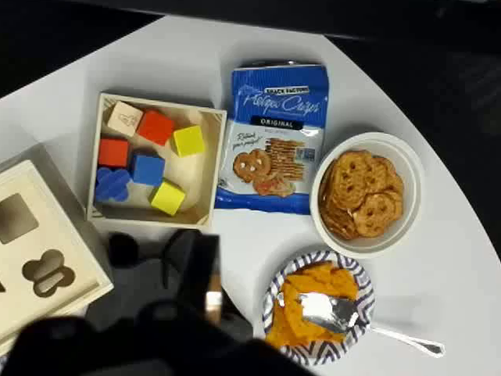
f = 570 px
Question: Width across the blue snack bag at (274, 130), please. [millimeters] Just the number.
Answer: 119

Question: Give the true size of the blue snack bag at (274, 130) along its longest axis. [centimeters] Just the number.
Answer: 17.3

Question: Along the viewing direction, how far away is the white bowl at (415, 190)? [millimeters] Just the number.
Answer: 716

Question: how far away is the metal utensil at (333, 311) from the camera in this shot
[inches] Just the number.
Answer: 29.2

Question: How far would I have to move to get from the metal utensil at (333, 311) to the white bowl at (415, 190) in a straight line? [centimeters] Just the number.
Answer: 18.7

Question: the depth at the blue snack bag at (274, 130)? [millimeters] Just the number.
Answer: 674

